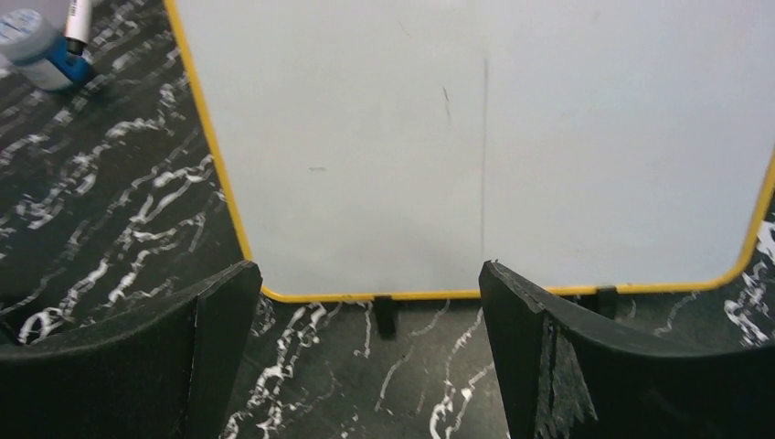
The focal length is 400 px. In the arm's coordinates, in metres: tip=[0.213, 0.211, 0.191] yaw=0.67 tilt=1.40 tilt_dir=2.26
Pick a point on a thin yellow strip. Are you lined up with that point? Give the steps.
Thin yellow strip: pixel (682, 287)
Going straight down, the gripper lands at: (406, 362)
Error right in the image ≈ 0.197 m
Error up in the image ≈ 0.036 m
Image right, in the arm's axes = (cos(yaw), sin(yaw)) = (cos(0.67), sin(0.67)) = (0.784, 0.621)
Image up, in the arm's axes = (-sin(yaw), cos(yaw)) = (-0.621, 0.784)
Move = error right × image right + error up × image up = 0.197 × (0.784, 0.621) + 0.036 × (-0.621, 0.784) = (0.132, 0.151) m
Target = tip + move = (0.213, 0.211) + (0.132, 0.151) = (0.345, 0.362) m
Length of the move = √(0.132² + 0.151²) = 0.201 m
Lined up (within 0.02 m)? 0.201 ≥ 0.02, so no
